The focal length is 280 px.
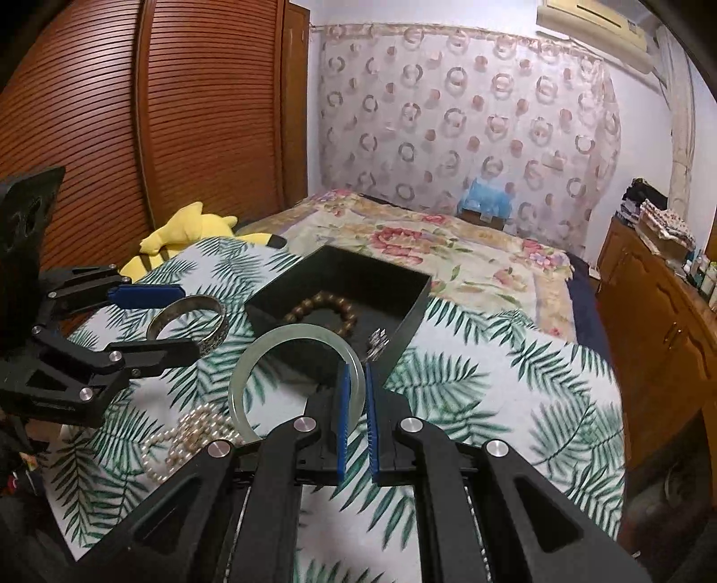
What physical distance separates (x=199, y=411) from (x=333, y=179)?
2332 millimetres

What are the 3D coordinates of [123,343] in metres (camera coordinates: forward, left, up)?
(0.101, 0.118, -0.021)

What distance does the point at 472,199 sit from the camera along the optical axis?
174.9cm

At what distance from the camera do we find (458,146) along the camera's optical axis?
1630mm

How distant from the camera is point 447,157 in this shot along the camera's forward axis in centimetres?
170.5

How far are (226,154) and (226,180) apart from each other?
12.0 centimetres

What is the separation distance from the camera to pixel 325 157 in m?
2.13

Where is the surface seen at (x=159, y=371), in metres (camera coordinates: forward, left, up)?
(0.113, 0.102, -0.036)

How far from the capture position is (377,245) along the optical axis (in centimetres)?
107.5

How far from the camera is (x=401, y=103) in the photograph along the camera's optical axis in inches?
63.26

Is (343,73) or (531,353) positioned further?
(343,73)

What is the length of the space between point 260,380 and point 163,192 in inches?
36.41

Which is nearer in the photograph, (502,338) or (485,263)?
(502,338)

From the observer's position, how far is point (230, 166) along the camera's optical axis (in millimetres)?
991

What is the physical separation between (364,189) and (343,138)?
477mm

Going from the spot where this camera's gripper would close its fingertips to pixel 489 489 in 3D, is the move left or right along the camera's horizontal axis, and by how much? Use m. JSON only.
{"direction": "right", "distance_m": 0.034}

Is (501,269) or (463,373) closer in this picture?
(463,373)

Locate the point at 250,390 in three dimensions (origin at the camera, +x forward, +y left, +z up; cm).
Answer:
(22.3, 9.4, -7.7)

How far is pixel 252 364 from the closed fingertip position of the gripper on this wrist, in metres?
0.06

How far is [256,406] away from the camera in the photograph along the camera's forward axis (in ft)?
0.69

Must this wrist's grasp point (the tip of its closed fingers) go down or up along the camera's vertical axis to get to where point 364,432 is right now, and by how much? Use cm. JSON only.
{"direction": "down", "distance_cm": 6.3}

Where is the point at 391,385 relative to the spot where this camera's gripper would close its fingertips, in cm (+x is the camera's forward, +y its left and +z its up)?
(10.1, -2.9, -3.5)

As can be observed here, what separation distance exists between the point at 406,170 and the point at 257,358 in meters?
2.08

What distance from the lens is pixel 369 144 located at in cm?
189.7

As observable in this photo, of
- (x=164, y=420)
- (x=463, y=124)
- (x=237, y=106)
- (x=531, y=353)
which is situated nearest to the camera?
(x=164, y=420)

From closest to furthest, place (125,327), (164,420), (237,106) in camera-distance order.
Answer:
1. (164,420)
2. (125,327)
3. (237,106)

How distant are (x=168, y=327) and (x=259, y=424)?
0.600ft
